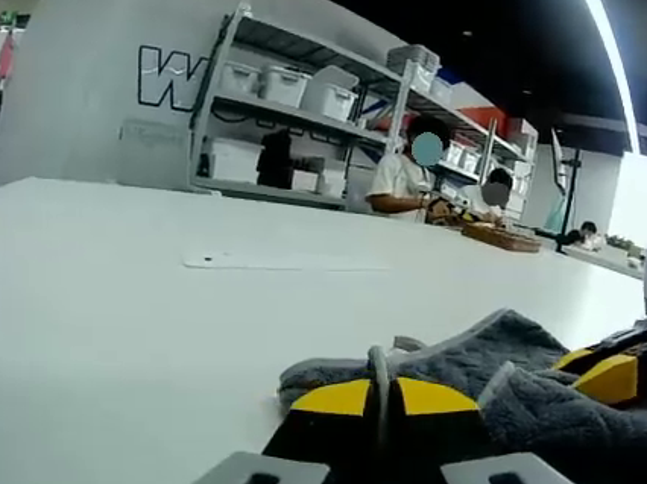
Question: closer to camera: the spot at (427, 279) or the spot at (227, 117)?
Answer: That would be the spot at (427, 279).

Question: What's the distance to the spot at (222, 381) from the camera position?
Answer: It's roughly 0.17 m from the lens.

Question: At what distance from the camera does the spot at (163, 58) appear?
Answer: Estimated at 1.94 m.

Question: From this vantage point, how far off is the spot at (214, 128)?
Answer: It's about 2.37 m away.

Question: Is the spot at (263, 319) less than 0.1 m from the camera?
Answer: no

Question: From this vantage point, how far off is the spot at (635, 81)?
Answer: Roughly 1.97 m.

Question: Estimate the distance that separates the spot at (227, 117) and the spot at (427, 279).
Answer: My estimate is 2.39 m.

